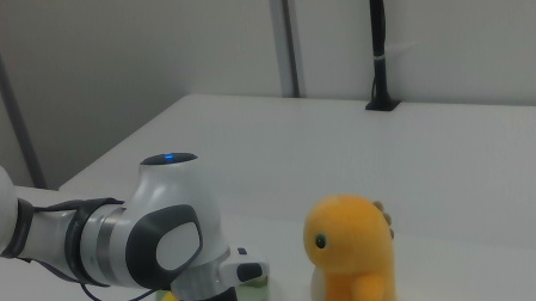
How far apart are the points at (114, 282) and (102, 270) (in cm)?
2.1
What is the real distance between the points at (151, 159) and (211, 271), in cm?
15.5
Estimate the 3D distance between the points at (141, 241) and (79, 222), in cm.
9.4
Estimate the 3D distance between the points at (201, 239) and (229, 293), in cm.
9.4
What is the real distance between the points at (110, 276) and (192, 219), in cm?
11.4
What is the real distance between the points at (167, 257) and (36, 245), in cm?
14.8
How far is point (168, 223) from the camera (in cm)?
80.5
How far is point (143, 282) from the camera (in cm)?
80.5
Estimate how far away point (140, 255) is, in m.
0.787
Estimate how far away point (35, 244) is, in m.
0.808
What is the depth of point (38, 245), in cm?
81.3
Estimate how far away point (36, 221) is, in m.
0.806
